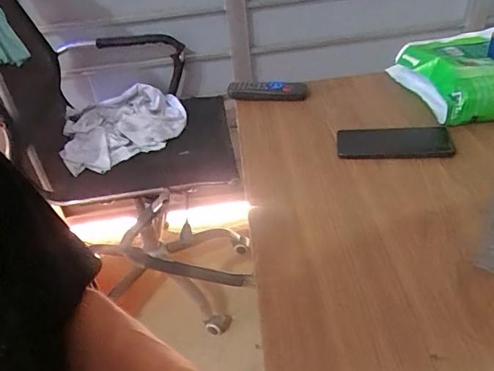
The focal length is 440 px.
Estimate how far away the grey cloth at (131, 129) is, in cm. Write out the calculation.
Endpoints: (59, 155), (186, 111)
True size ~ 37.0 cm
Size in the image = sqrt((186 - 59)**2 + (155 - 111)**2) = 134 px
Distance from the camera = focal length * true size / size in the image = 440 * 37.0 / 134 = 121.5 cm
